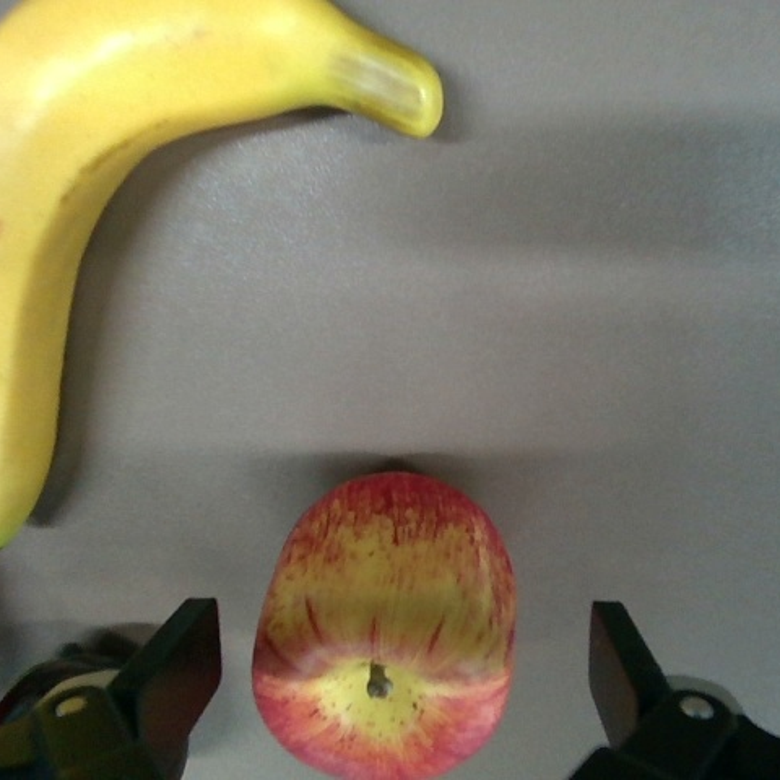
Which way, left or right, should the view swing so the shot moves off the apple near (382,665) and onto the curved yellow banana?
Left
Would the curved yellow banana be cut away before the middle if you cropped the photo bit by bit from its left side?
Yes
